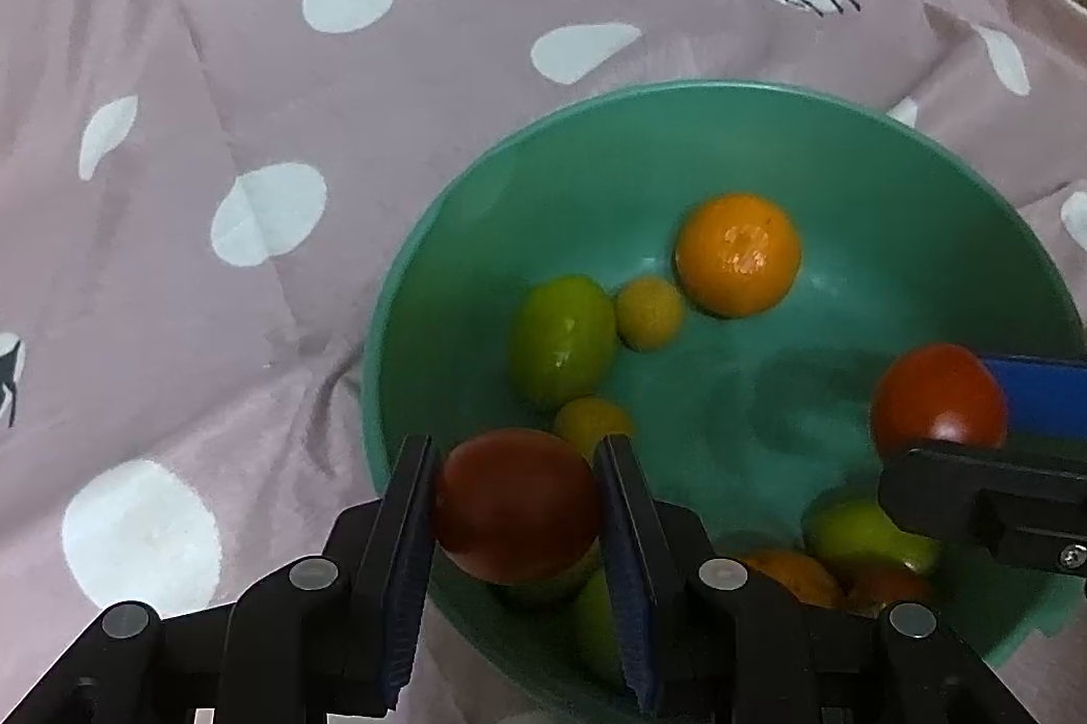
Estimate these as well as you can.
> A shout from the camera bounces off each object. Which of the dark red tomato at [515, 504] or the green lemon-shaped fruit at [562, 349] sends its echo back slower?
the green lemon-shaped fruit
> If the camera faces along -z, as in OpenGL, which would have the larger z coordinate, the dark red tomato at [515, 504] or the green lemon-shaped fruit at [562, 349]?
the dark red tomato
